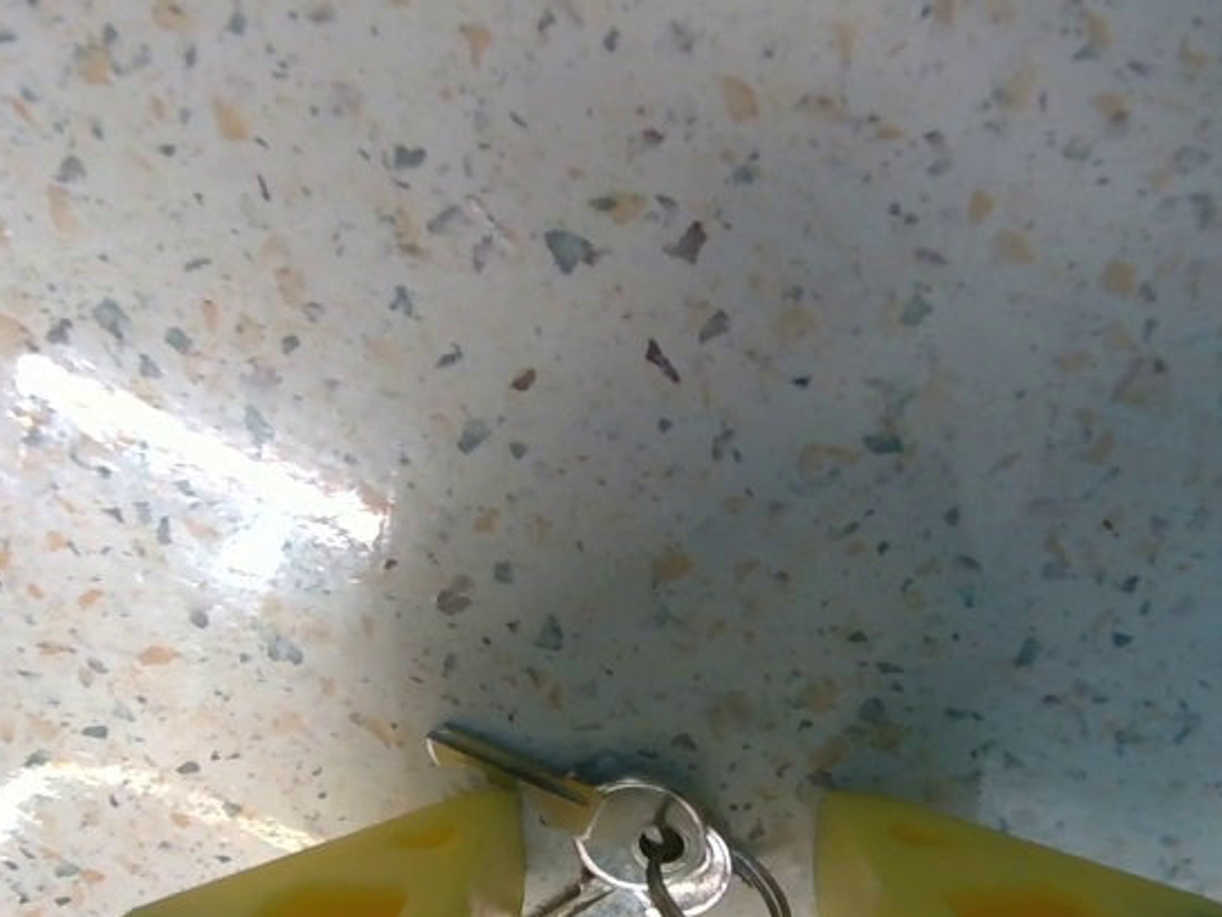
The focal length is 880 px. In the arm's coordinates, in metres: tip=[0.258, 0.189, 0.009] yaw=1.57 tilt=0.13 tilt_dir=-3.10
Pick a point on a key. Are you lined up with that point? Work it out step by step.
Key: pixel (611, 821)
Spot straight below the gripper: (668, 832)
Offset right in the picture ~ -0.006 m
Offset up in the picture ~ 0.002 m
Picture right, in the arm's axes = (cos(yaw), sin(yaw)) = (cos(1.57), sin(1.57)) = (0.001, 1.000)
Picture up, in the arm's axes = (-sin(yaw), cos(yaw)) = (-1.000, 0.001)
Move = offset right * picture right + offset up * picture up = -0.006 * (0.001, 1.000) + 0.002 * (-1.000, 0.001) = (-0.002, -0.006) m
Target = tip + move = (0.258, 0.189) + (-0.002, -0.006) = (0.256, 0.183) m
Distance to move = sqrt((-0.002)**2 + (-0.006)**2) = 0.006 m
Lined up (within 0.02 m)? 0.006 < 0.02, so yes
